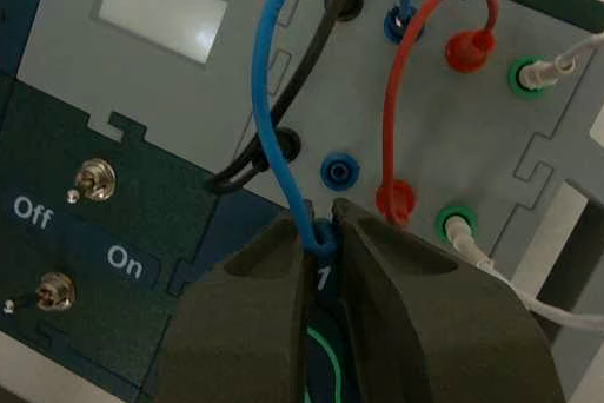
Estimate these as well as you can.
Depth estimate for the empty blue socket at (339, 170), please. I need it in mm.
That's 184mm.
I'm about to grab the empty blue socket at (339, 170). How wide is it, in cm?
It's about 1.4cm across.
